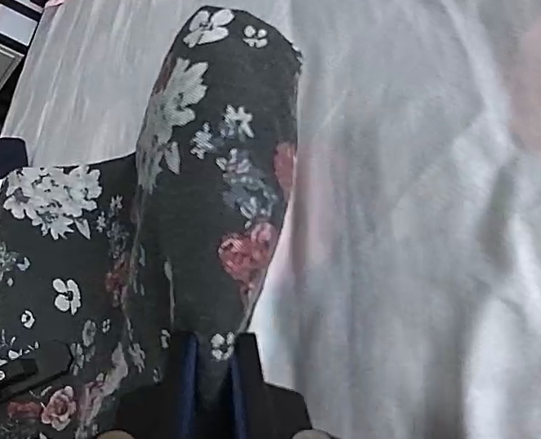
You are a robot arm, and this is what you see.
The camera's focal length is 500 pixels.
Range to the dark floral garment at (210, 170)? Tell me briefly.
4.5 in.
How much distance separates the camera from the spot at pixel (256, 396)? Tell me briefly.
About 3.5 in from the camera.
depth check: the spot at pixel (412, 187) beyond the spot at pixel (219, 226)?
yes
